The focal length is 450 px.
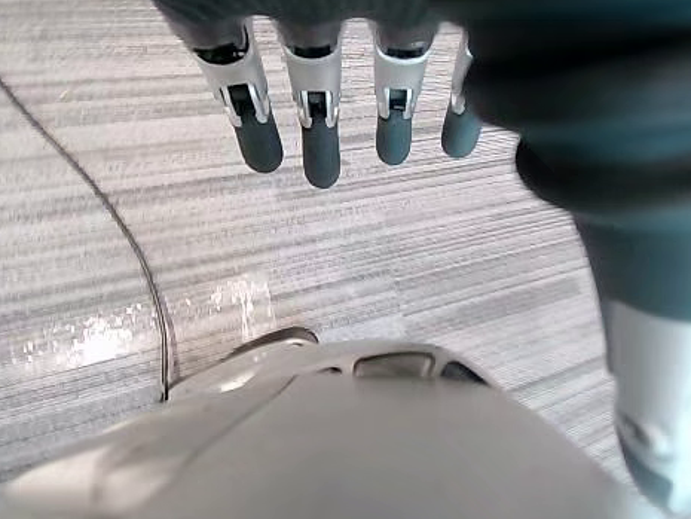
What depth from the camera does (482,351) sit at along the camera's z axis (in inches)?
24.25

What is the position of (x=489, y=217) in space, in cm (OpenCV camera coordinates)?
(21.3, -6.3, 65.5)

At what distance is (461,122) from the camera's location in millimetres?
150

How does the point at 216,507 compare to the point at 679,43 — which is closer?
the point at 679,43

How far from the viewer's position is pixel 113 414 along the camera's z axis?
1.560ft

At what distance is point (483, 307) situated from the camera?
626mm

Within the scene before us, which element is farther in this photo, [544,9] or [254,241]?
[254,241]

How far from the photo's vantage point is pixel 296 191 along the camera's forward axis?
1.838 feet

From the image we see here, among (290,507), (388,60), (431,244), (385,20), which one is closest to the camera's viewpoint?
(385,20)

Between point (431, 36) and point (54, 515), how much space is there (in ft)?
0.650

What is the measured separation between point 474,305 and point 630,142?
0.602 meters

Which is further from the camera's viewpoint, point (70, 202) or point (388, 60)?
point (70, 202)

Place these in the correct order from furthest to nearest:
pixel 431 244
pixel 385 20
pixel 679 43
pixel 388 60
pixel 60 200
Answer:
pixel 431 244 → pixel 60 200 → pixel 388 60 → pixel 385 20 → pixel 679 43

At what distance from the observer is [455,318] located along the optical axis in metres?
0.609

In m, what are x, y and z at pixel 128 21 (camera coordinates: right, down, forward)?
(-0.257, -0.282, 0.521)

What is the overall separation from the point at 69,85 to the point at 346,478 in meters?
0.547

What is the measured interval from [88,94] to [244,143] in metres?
0.453

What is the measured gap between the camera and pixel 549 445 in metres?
0.150

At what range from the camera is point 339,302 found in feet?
1.831

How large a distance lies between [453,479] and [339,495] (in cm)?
3.0

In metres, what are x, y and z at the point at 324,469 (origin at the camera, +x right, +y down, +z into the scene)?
(-0.005, 0.053, 0.117)

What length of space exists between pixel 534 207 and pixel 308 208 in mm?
362

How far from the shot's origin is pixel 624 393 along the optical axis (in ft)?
0.221
